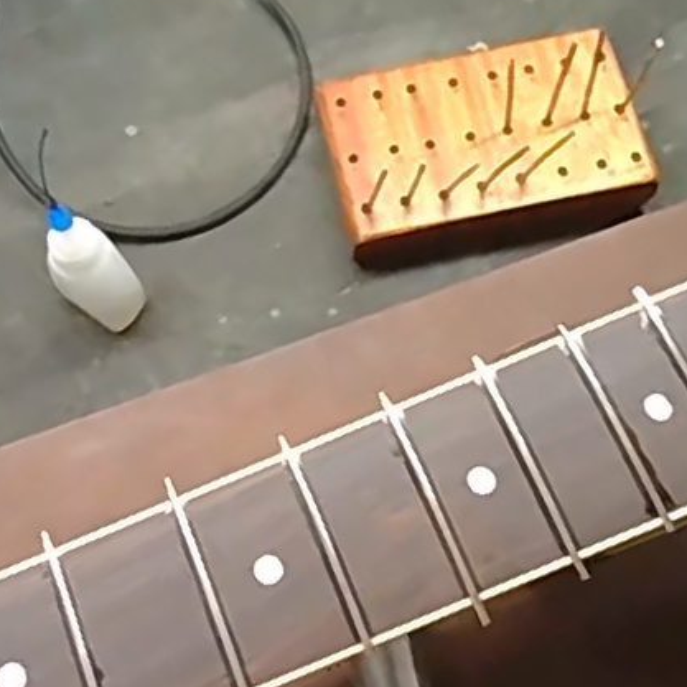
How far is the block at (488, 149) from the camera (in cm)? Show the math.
Edge pixels: (333, 175), (638, 115)
Physical size ≈ 12.6 cm
Size in the image = √((638 − 333)² + (175 − 115)²) = 311 px
Focal length ≈ 980 px
Distance = focal length × physical size ÷ size in the image = 980 × 12.6 ÷ 311 = 39.7 cm
